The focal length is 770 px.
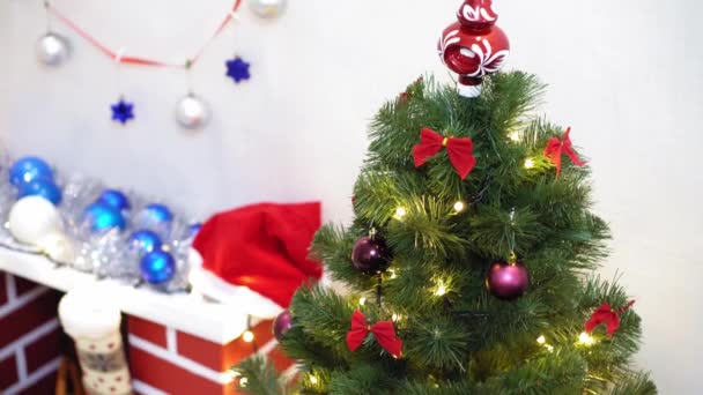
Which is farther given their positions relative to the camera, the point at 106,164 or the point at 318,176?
the point at 106,164

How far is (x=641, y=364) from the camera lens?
140 centimetres

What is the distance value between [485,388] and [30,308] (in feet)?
4.59

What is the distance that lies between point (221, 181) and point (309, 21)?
1.48ft

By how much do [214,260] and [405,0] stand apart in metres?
0.64

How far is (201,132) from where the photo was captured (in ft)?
5.81

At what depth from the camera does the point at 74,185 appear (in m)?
1.91

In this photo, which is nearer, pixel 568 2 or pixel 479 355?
pixel 479 355

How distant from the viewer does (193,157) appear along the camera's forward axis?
1.81 m

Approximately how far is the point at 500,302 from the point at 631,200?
440 mm

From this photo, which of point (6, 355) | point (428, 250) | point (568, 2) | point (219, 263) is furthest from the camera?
point (6, 355)

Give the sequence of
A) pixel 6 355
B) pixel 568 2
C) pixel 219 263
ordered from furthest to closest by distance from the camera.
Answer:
pixel 6 355 → pixel 219 263 → pixel 568 2

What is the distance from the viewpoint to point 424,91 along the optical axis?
106cm

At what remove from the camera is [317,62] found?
1565 mm

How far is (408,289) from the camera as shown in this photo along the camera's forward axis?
1.01 metres

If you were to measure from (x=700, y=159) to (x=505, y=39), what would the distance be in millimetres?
488

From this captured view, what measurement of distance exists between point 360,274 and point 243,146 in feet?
2.26

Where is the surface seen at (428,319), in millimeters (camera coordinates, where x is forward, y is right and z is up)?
(1007, 100, -159)

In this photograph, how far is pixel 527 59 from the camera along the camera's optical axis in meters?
1.34

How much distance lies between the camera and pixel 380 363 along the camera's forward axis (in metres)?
1.08

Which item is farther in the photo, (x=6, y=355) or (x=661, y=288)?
(x=6, y=355)

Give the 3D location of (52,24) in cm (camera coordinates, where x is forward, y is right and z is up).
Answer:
(192, -74, 43)

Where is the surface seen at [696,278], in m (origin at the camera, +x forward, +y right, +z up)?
(1.29, 0.58, -0.14)
